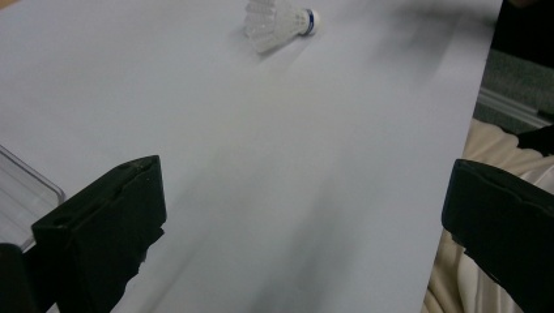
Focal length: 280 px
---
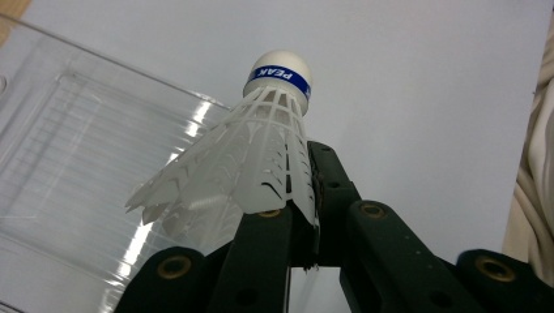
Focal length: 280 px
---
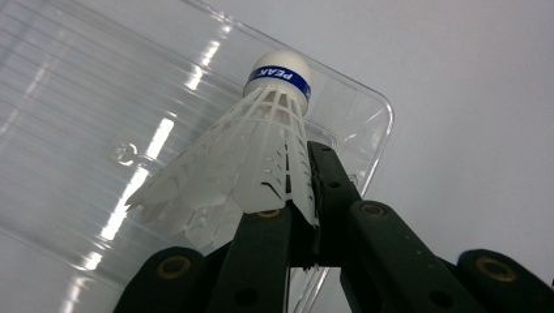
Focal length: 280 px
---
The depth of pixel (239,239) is 2.5 inches.
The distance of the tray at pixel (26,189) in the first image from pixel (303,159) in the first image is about 8.3 inches.
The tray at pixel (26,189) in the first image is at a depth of 8.1 inches.
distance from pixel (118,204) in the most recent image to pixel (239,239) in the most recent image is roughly 5.9 inches
